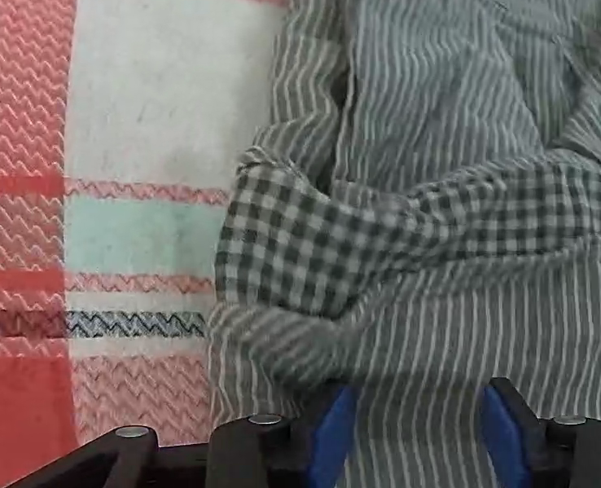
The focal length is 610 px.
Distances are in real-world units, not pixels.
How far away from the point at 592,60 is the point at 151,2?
0.193 m

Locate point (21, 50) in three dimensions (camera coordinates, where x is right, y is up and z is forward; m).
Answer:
(-0.084, 0.055, 0.159)

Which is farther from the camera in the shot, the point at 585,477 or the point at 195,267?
the point at 195,267

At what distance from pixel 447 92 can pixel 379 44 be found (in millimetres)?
29

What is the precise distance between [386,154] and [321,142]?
0.068ft

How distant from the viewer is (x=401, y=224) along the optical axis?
0.157 metres

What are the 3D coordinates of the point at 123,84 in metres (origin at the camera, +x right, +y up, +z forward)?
(-0.053, 0.046, 0.169)

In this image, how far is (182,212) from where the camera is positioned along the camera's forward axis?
6.47 inches

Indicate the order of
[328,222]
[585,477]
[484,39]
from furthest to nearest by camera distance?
[484,39]
[328,222]
[585,477]

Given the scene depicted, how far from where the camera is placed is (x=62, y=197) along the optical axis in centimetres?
15.3

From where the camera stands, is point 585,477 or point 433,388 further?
point 433,388

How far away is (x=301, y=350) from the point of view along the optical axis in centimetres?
14.4

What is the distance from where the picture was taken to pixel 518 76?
23.1cm

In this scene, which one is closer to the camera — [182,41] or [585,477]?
[585,477]

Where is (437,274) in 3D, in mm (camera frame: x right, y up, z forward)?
(37, -8, 164)

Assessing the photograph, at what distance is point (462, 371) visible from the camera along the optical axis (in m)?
0.154

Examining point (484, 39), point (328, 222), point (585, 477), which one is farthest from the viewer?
point (484, 39)

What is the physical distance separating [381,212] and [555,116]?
0.119m

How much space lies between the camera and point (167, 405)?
14.7cm

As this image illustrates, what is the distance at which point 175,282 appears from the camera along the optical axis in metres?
0.158

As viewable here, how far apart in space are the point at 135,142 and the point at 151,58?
0.095ft

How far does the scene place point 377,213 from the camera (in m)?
0.156
